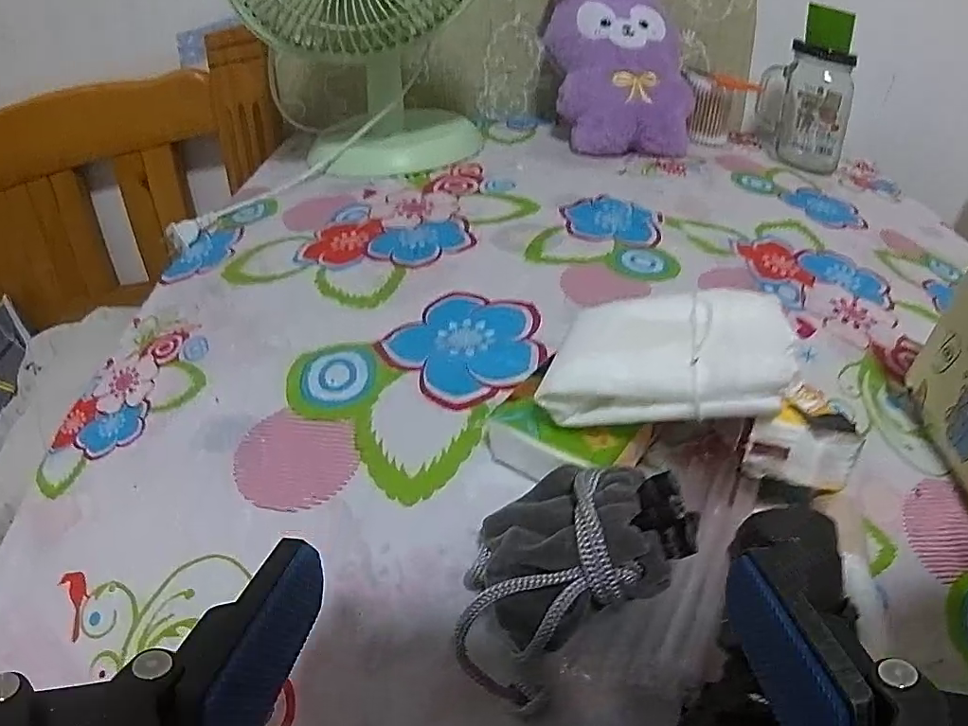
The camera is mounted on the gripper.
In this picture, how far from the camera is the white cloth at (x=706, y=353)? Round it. The white cloth at (x=706, y=353) has a depth from the camera of 0.20 meters.
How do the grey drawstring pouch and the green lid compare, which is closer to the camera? Comparing how far the grey drawstring pouch and the green lid are from the camera, the nearer is the grey drawstring pouch.
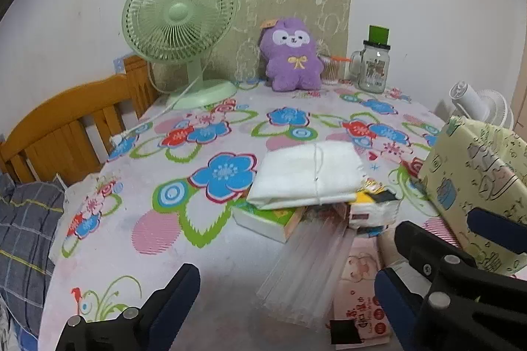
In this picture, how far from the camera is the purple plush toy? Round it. The purple plush toy has a depth from the camera of 0.44 meters.
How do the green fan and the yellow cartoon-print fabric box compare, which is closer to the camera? Comparing how far the green fan and the yellow cartoon-print fabric box are from the camera, the nearer is the yellow cartoon-print fabric box.
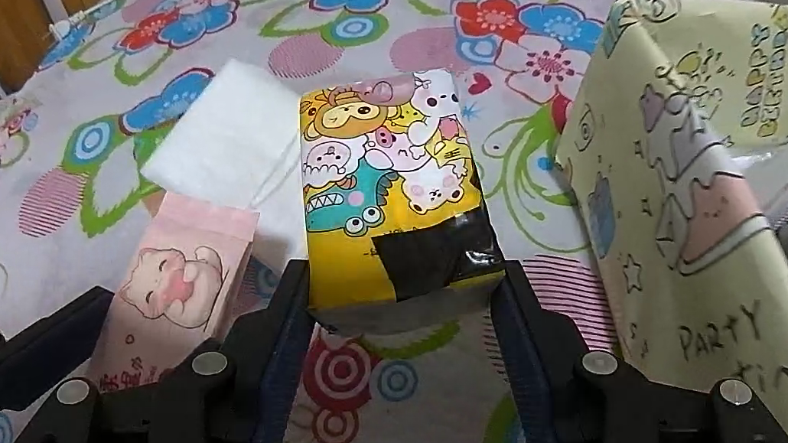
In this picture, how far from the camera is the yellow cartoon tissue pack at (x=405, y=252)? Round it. The yellow cartoon tissue pack at (x=405, y=252) has a depth from the camera of 0.11 meters.
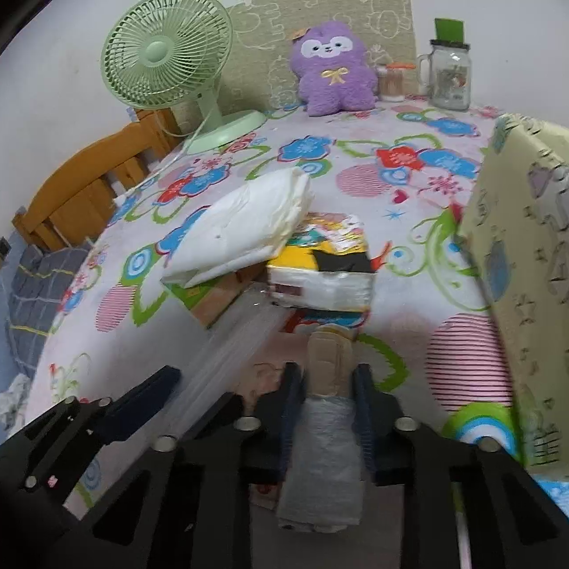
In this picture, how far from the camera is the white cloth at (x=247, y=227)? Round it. The white cloth at (x=247, y=227) has a depth from the camera of 0.13 meters.
